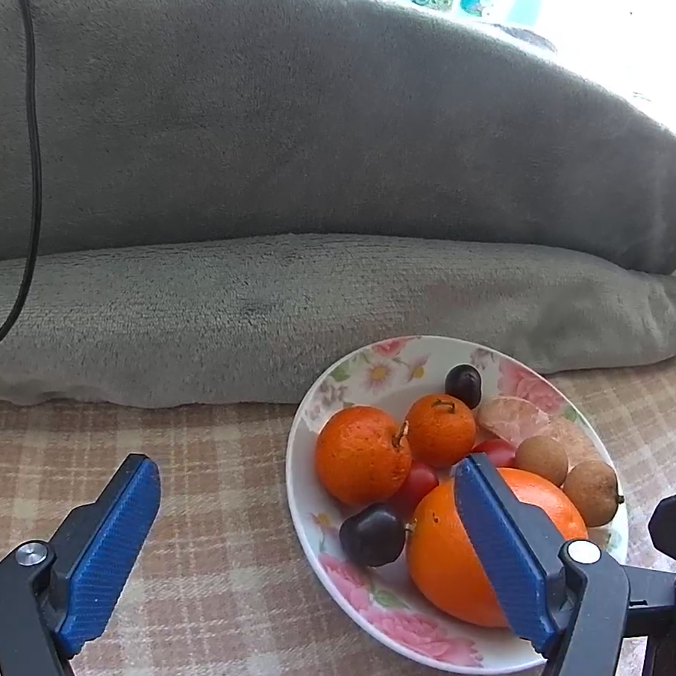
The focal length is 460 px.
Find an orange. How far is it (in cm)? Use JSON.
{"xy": [363, 455], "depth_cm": 17.1}
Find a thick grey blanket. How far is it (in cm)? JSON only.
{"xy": [214, 108], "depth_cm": 17.6}
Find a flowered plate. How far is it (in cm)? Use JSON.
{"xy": [384, 374], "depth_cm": 23.7}
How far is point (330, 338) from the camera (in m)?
0.224
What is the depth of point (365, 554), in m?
0.157
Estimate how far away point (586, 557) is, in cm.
6.8
